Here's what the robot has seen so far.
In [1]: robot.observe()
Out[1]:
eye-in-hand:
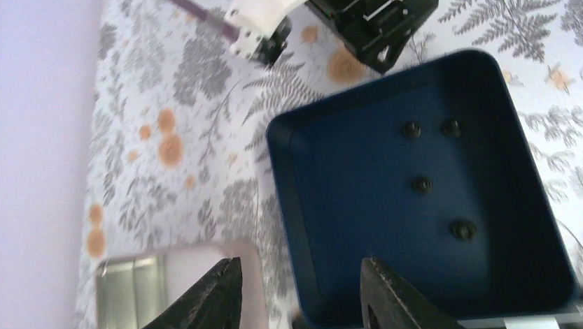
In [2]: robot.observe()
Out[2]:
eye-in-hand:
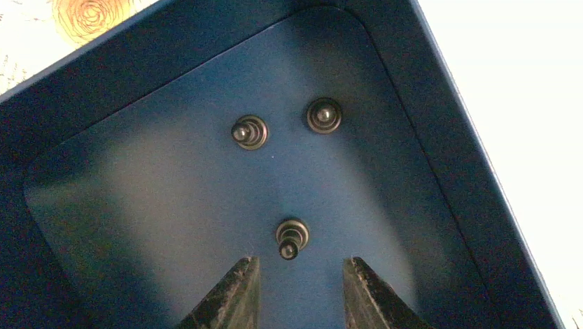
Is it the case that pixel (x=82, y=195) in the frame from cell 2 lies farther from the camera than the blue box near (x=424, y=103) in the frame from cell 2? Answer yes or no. Yes.
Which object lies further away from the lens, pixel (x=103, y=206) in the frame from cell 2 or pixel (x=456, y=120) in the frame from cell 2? Pixel (x=103, y=206) in the frame from cell 2.
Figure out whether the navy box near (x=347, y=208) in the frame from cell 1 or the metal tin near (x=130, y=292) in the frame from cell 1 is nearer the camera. The navy box.
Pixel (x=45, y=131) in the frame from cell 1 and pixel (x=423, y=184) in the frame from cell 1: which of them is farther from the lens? Pixel (x=45, y=131) in the frame from cell 1.
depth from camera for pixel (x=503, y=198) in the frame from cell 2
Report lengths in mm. 78 mm.
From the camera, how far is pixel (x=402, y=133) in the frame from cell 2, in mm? 132 mm.
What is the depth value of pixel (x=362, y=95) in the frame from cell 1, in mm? 267 mm.
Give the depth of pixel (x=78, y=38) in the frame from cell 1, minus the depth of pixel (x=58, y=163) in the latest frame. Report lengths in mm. 296 mm.
